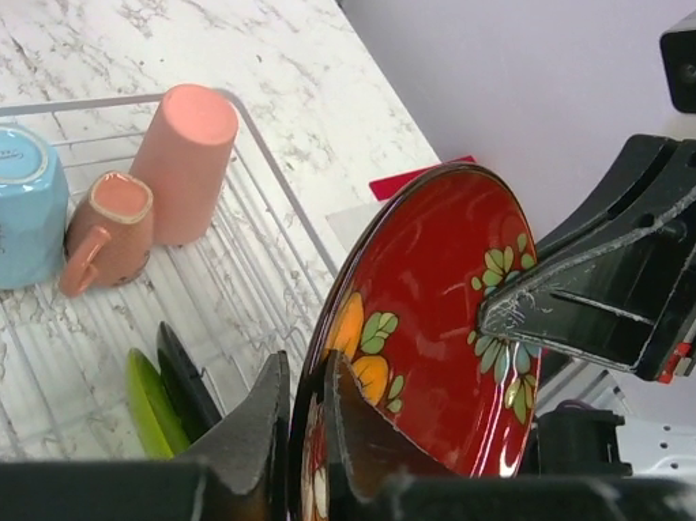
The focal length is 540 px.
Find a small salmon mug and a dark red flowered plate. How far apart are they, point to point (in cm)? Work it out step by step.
Small salmon mug: pixel (109, 237), depth: about 39.1 cm
Dark red flowered plate: pixel (458, 388), depth: about 21.7 cm
Gap across the image: about 22.5 cm
Depth gap = 39.1 - 21.7 = 17.4 cm
Total distance = sqrt(gap across the image^2 + depth gap^2) = sqrt(22.5^2 + 17.4^2) = 28.4 cm
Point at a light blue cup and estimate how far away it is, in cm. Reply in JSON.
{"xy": [0, 196], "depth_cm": 33.4}
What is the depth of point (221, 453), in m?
0.08
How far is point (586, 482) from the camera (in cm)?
3.4
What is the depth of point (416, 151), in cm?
79.0
